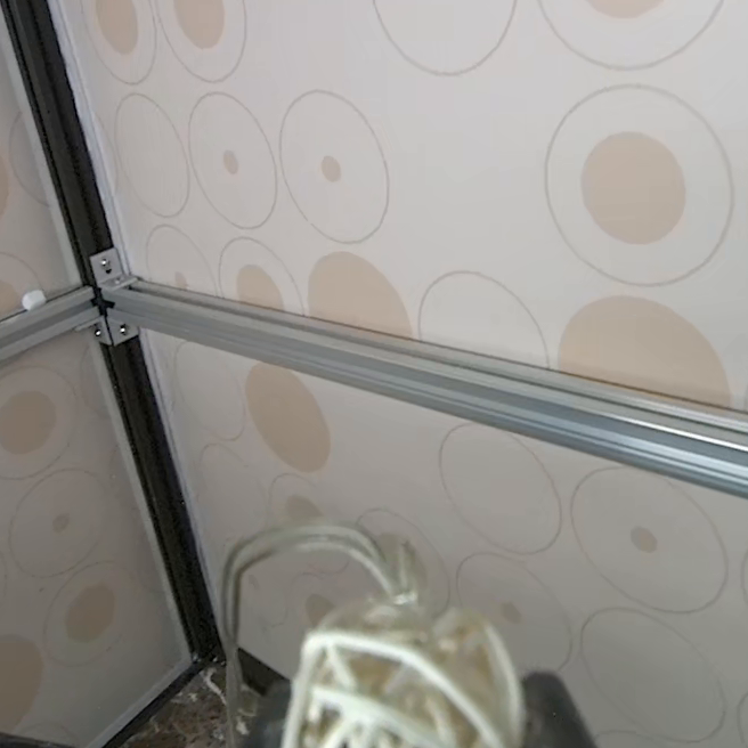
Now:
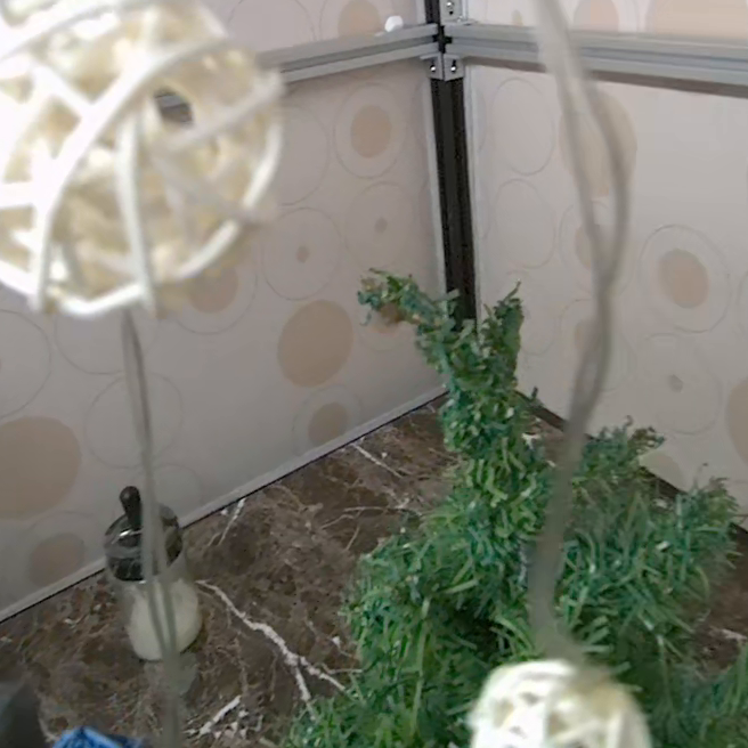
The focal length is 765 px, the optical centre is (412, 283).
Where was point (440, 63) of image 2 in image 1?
[106, 327]
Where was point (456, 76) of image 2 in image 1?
[129, 338]
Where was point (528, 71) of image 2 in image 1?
[200, 343]
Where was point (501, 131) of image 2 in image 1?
[190, 393]
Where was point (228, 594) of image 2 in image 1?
out of view
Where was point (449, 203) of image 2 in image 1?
[148, 469]
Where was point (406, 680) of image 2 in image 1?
out of view
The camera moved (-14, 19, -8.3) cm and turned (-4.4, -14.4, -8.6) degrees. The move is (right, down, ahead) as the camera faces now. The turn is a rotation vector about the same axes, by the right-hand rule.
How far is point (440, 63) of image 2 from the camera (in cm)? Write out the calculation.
Match in image 1: (106, 327)
Lens distortion: small, but non-square pixels can throw off triangulation
Depth ≈ 90.5 cm
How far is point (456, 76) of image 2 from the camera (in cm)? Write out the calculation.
Match in image 1: (129, 338)
Lens distortion: small, but non-square pixels can throw off triangulation
Depth ≈ 91.7 cm
